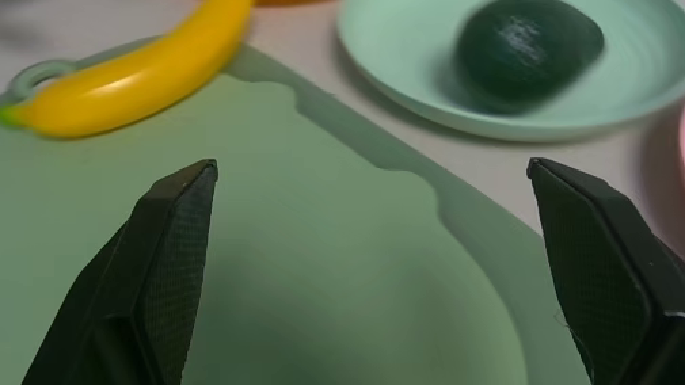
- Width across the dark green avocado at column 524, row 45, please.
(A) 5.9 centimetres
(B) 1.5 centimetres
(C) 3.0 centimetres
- (A) 5.9 centimetres
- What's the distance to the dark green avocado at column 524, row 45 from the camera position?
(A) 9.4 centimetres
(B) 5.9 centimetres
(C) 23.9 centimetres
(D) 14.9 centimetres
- (C) 23.9 centimetres
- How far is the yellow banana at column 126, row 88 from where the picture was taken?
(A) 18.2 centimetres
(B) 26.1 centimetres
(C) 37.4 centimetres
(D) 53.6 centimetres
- (B) 26.1 centimetres
